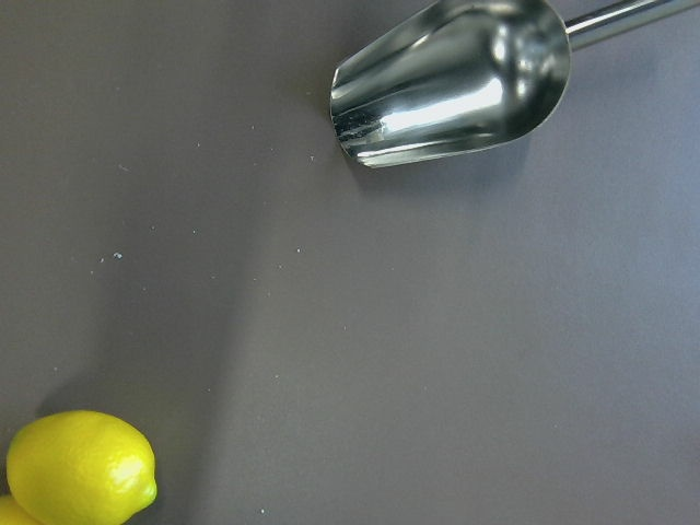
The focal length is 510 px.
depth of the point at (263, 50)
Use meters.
0.34 m.
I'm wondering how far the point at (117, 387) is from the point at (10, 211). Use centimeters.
14 cm.
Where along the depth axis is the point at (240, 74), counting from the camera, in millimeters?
337 mm.
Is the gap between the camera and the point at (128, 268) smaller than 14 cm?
No.
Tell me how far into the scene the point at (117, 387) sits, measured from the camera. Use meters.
0.34 m.
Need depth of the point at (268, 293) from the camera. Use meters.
0.34 m.
